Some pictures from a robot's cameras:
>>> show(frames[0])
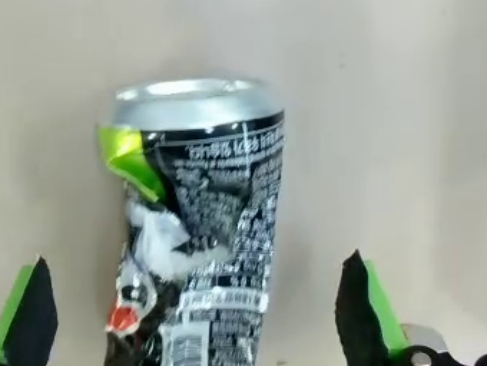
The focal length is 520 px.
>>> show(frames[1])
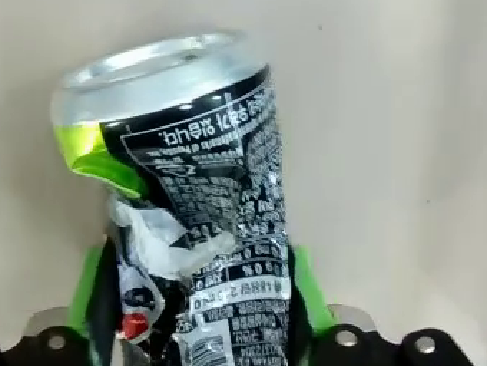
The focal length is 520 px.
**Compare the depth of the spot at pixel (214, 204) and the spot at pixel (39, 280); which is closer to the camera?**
the spot at pixel (214, 204)

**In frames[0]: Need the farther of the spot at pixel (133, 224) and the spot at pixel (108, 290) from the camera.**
the spot at pixel (108, 290)

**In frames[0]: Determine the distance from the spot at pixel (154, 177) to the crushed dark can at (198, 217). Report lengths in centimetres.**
1.5 cm

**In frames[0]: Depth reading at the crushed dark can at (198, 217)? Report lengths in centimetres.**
12.8 cm

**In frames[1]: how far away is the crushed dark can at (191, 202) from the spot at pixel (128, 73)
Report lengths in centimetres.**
3.1 cm

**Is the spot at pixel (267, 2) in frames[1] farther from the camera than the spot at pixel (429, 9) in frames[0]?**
nope

